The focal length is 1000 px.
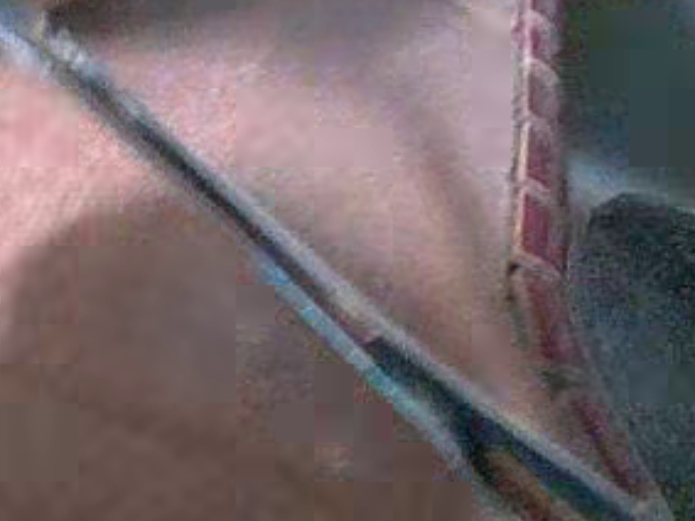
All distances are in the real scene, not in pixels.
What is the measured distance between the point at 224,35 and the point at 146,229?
52 millimetres

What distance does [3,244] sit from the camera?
0.126 meters

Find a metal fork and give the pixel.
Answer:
[65, 60]

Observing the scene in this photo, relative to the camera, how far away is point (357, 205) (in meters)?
0.159

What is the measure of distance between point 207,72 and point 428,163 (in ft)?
0.136

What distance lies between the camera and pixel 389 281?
5.90 inches

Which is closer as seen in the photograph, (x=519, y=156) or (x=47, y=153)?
(x=47, y=153)

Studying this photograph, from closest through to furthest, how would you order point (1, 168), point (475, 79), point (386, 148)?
point (1, 168)
point (386, 148)
point (475, 79)

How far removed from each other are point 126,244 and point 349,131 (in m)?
0.052

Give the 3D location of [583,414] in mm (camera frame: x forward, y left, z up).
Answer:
(143, -33, -21)

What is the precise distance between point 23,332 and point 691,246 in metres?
0.076

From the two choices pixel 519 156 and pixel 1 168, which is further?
pixel 519 156

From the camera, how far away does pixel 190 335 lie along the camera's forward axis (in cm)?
12.8

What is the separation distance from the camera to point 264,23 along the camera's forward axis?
7.16 inches

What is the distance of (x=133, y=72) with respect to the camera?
158 millimetres

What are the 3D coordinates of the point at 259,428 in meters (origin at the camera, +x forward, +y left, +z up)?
(0.123, 0.011, -0.021)

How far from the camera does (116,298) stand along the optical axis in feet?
0.418

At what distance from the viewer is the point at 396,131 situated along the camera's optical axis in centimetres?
17.6
